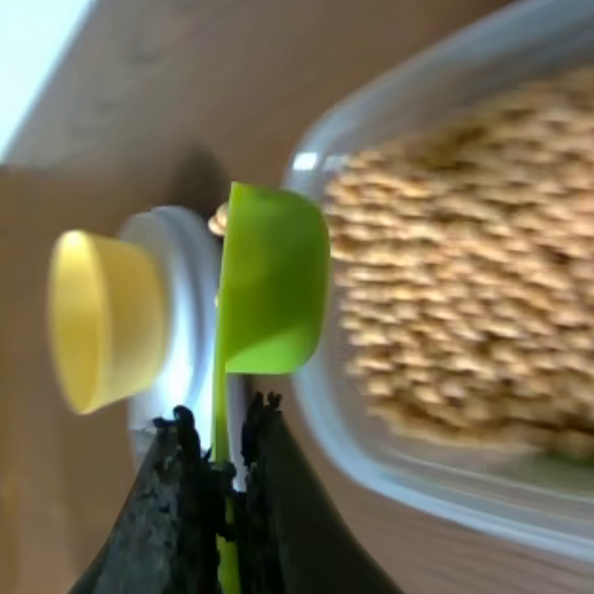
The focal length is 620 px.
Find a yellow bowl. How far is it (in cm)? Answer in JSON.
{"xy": [107, 297], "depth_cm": 36.0}
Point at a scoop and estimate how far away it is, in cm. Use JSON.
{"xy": [277, 247], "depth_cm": 11.9}
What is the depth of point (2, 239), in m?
1.11
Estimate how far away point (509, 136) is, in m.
0.16
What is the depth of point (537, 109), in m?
0.15
